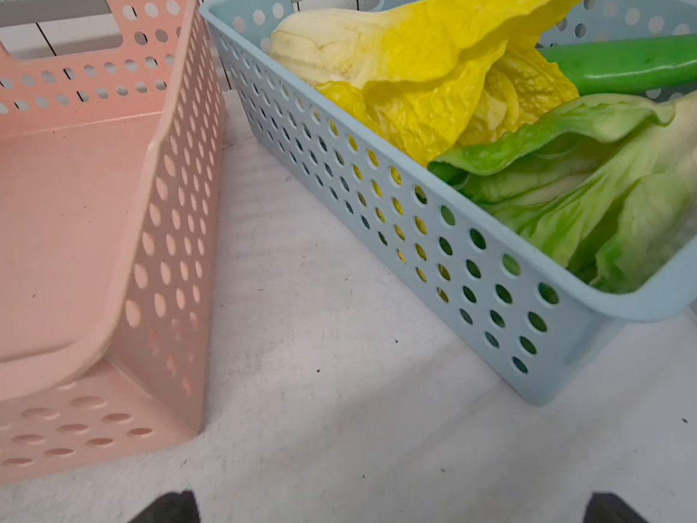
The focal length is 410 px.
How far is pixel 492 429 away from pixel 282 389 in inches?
3.82

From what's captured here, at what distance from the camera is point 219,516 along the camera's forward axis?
0.16 m

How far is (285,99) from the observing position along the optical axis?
0.723 feet

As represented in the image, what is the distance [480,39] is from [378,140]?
0.06 meters

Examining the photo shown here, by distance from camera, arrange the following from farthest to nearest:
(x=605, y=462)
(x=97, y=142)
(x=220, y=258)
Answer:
(x=97, y=142) → (x=220, y=258) → (x=605, y=462)

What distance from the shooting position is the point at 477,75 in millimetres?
166

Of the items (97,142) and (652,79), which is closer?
(652,79)

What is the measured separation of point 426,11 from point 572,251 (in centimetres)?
12.3

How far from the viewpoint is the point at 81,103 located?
347 mm

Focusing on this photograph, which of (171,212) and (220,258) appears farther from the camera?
(220,258)

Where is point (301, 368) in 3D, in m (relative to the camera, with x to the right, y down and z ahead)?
(-0.022, 0.049, 0.198)

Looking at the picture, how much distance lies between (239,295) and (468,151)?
140mm

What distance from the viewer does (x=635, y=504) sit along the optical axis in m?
0.14

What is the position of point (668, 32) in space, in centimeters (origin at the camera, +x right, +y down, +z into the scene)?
(18.8, -12.5, 22.5)

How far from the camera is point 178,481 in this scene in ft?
0.56

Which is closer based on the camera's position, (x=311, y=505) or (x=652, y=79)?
(x=311, y=505)

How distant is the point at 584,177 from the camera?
0.17 meters

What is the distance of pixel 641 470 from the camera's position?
0.487 ft

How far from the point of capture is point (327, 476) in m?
0.16

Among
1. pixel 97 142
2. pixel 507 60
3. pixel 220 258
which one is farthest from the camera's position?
pixel 97 142

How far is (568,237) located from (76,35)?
36.8 cm

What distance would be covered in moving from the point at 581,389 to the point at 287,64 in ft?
0.77

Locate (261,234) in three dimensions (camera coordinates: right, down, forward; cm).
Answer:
(-5.2, -1.5, 25.8)
